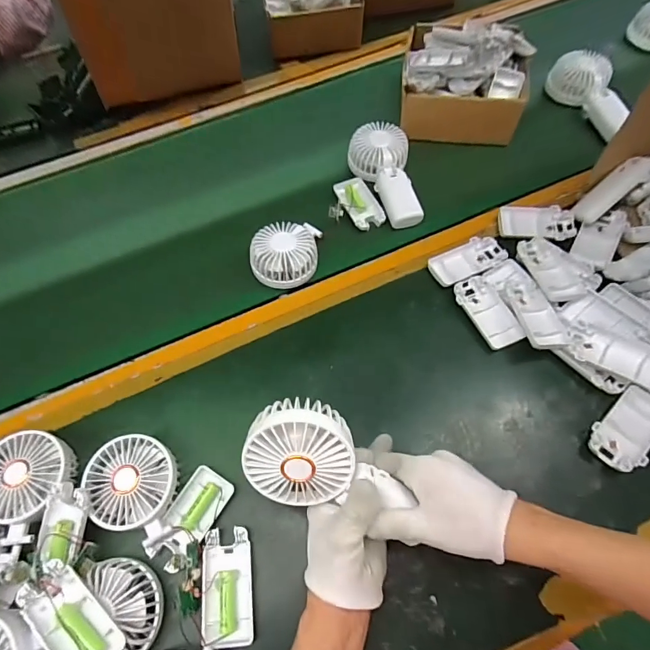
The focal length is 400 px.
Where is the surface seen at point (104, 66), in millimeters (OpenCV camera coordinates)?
(-362, -418, 651)

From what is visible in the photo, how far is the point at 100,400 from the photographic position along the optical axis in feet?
1.447

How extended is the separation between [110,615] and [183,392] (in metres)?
0.219

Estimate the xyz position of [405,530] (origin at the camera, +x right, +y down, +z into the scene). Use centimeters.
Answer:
(6.3, 16.5, 31.3)

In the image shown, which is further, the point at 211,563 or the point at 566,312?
the point at 566,312

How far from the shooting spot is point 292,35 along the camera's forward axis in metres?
0.788

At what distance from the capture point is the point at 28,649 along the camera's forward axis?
0.928 ft

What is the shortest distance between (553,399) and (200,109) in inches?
28.67

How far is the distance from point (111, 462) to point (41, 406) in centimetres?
13.7

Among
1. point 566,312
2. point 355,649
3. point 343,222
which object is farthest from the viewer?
point 343,222

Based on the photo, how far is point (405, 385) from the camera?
46.4 cm

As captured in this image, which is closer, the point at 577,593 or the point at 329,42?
the point at 577,593

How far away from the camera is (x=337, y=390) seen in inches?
17.73

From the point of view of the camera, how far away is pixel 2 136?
681mm

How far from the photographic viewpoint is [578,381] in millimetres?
461

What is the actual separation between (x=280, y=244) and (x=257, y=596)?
0.390m

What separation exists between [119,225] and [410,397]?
580mm

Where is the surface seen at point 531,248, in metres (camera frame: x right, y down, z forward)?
(0.260, -0.094, 0.536)

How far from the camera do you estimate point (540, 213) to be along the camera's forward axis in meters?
0.568

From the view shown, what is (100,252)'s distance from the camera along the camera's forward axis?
0.699m

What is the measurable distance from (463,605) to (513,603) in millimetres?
46

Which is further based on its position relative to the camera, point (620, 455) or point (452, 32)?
point (452, 32)

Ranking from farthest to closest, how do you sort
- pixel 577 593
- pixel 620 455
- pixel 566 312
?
pixel 566 312 → pixel 620 455 → pixel 577 593
